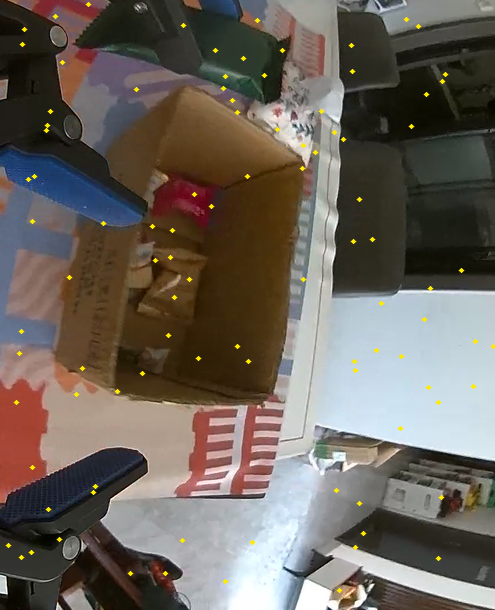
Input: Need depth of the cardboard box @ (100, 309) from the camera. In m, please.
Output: 0.2m
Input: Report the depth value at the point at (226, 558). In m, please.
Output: 1.4m
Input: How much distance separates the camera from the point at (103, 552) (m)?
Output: 0.3m
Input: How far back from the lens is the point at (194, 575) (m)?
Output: 1.3m
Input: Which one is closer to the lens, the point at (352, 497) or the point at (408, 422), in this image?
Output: The point at (408, 422)
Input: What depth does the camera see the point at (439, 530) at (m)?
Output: 2.3m
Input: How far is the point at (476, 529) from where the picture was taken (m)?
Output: 2.2m
